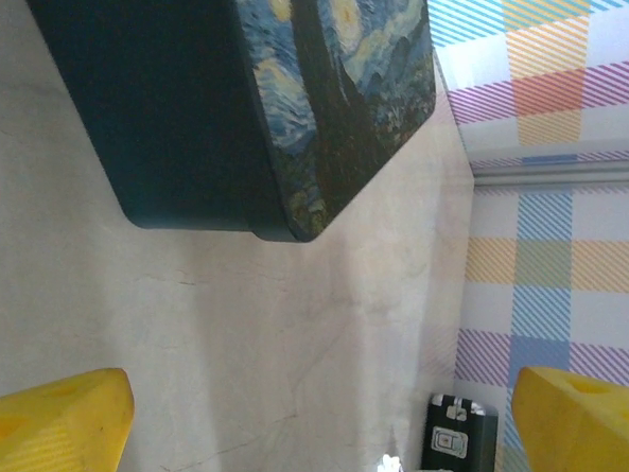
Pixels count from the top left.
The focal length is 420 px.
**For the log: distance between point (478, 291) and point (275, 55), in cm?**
approximately 73.1 cm

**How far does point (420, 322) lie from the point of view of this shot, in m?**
approximately 0.489 m

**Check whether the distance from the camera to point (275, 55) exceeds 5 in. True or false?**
false

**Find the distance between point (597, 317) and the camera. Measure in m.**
approximately 0.654 m

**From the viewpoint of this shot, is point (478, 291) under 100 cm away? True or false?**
true

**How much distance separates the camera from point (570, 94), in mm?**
approximately 576 mm

